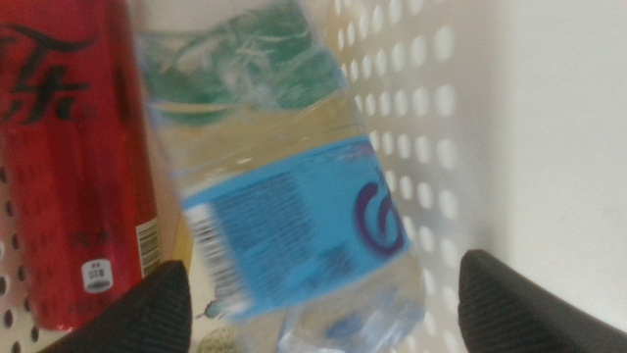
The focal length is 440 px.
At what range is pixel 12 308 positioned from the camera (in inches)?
6.83

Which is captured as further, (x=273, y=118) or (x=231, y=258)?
(x=273, y=118)

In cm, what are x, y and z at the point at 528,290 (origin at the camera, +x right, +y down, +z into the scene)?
(4.6, 2.4, 9.5)

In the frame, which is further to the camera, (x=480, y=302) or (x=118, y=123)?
(x=118, y=123)

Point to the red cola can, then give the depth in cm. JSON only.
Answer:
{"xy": [69, 158], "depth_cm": 16.5}

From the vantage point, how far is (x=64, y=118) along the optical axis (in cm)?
16.4

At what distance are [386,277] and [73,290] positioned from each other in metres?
0.119

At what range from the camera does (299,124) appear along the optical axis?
177mm

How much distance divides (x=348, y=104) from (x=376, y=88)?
5.7cm

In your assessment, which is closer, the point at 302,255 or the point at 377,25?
the point at 302,255

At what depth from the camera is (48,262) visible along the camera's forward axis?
0.167 metres

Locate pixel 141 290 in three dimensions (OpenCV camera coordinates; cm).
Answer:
(-3.8, 2.5, 9.8)

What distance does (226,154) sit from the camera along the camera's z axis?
0.167 m

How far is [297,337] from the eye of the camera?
0.164 m

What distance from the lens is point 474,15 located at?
246 millimetres

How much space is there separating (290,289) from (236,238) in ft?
0.087

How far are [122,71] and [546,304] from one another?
0.168 metres

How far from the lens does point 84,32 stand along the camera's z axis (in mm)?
164
